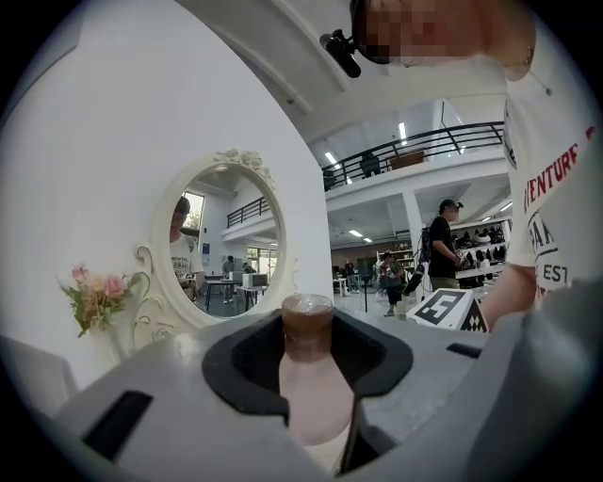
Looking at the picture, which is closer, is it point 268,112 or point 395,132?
point 268,112

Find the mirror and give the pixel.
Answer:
(221, 249)

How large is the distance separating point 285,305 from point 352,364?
2.39 inches

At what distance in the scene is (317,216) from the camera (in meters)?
1.07

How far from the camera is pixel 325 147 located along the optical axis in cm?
422.4

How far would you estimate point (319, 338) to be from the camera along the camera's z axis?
0.295ft

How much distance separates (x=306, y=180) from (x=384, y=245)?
16.022ft

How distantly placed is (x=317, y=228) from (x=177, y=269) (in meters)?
0.87

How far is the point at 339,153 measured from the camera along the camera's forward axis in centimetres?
442.5

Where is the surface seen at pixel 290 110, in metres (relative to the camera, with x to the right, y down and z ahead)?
(-0.330, -3.606, 3.129)

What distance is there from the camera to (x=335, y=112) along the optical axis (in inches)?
122.61

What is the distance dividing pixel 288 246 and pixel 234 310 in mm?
373

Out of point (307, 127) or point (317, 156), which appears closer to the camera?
point (307, 127)

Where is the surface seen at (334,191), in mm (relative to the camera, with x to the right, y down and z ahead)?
(735, -1109, 3092)

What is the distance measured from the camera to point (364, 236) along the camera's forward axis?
490.5 centimetres

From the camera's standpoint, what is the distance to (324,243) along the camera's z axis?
1105 mm

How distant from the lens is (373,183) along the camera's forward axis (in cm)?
267.4
